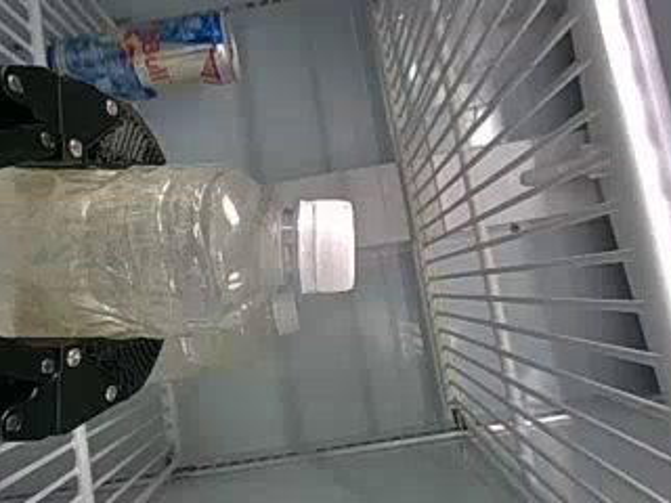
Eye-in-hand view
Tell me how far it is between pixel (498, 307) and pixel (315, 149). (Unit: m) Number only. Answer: 0.273
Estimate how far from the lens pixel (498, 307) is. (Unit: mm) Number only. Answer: 294
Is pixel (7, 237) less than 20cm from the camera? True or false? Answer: True.
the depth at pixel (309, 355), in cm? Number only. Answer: 47.0
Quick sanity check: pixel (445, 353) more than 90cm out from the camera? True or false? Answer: False.
